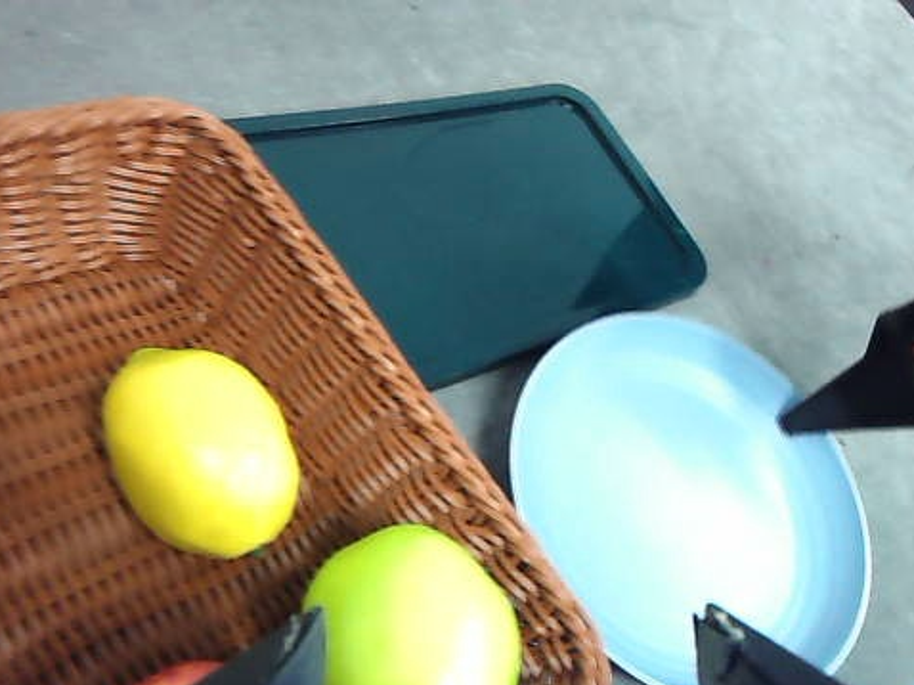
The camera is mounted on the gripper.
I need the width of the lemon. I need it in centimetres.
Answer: 5.8 cm.
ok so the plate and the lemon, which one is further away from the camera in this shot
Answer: The plate.
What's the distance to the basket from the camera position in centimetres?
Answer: 32.5 cm.
